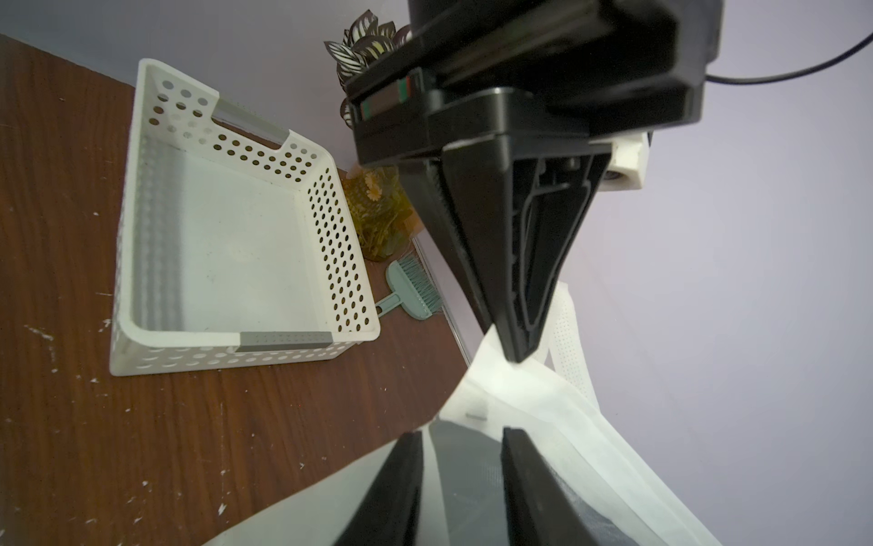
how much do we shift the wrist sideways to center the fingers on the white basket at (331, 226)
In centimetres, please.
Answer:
left 18.0 cm
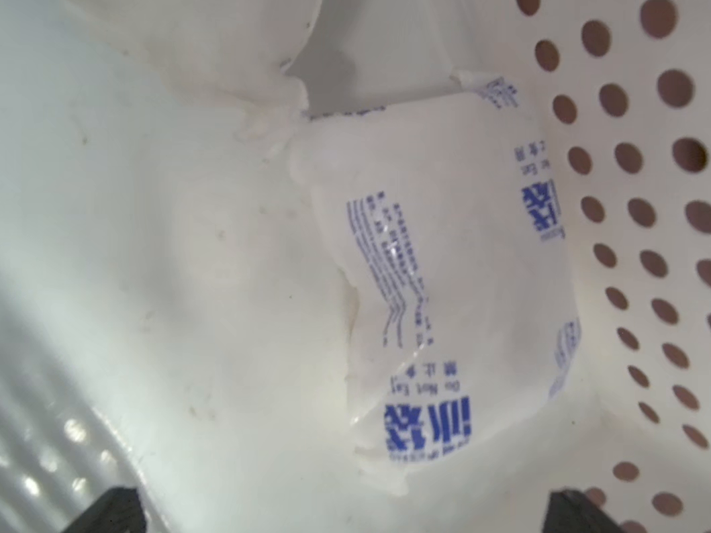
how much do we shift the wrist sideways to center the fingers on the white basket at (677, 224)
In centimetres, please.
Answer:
right 8.3 cm
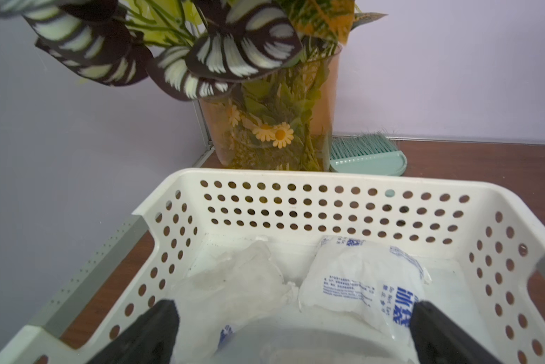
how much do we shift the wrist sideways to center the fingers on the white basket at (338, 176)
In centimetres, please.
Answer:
right 4.3 cm
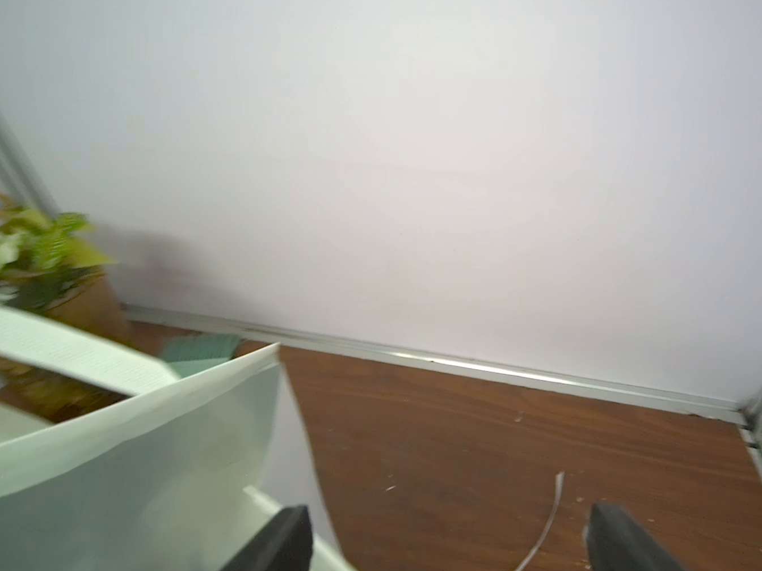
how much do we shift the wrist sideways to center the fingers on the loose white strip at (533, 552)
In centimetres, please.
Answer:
right 10.6 cm
